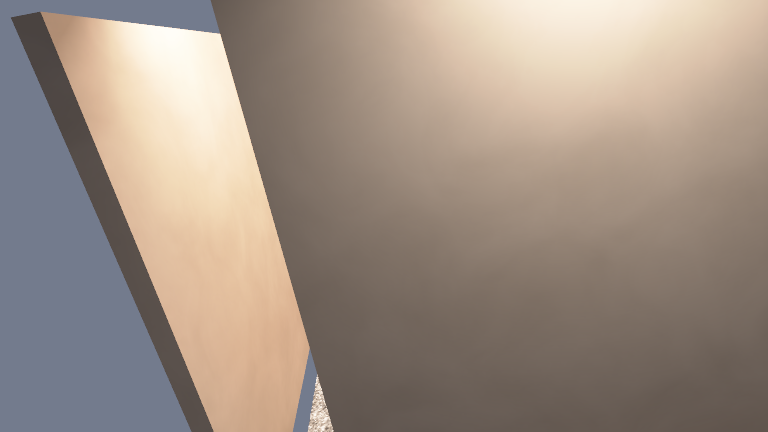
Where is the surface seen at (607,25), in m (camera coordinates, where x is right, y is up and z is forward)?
(0.525, 0.447, 1.029)

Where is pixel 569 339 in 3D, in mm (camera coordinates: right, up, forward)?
(566, -377, 1338)

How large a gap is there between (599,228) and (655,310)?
344 mm

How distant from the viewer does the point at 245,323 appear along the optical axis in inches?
72.54

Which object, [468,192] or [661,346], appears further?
[661,346]

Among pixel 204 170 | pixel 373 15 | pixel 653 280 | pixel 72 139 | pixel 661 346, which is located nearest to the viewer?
pixel 373 15

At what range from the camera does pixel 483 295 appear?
127.5 centimetres

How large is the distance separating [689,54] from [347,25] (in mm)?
824

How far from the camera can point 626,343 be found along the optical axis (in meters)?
1.349

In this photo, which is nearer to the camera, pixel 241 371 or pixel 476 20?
pixel 476 20

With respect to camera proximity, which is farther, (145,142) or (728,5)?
(145,142)

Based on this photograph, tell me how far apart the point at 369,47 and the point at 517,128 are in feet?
1.371

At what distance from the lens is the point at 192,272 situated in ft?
4.815

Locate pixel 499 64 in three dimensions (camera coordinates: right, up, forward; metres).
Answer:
(0.277, 0.364, 1.053)

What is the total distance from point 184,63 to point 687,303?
191.7 cm

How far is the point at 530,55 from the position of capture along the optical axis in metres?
1.048

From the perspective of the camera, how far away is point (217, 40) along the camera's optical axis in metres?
2.108

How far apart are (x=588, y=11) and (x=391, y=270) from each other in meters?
0.806

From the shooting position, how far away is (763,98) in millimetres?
1100

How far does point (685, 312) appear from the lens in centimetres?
131.6

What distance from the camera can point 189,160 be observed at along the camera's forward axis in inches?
62.61

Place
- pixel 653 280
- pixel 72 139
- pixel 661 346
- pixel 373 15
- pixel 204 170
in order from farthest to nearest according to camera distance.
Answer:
pixel 204 170 > pixel 661 346 > pixel 653 280 > pixel 72 139 > pixel 373 15

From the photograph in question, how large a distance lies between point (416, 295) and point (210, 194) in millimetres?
950
